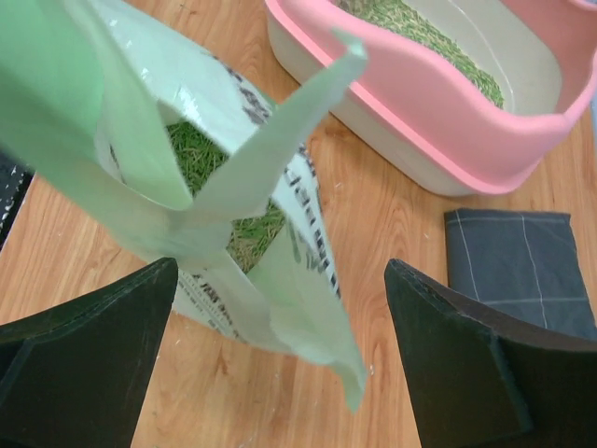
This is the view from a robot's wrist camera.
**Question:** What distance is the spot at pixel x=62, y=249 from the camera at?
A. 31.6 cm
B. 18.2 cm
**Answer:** A

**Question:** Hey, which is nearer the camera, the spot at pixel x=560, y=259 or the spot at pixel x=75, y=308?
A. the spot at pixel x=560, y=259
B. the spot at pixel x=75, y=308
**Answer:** B

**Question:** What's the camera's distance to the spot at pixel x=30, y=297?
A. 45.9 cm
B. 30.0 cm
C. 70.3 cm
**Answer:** B

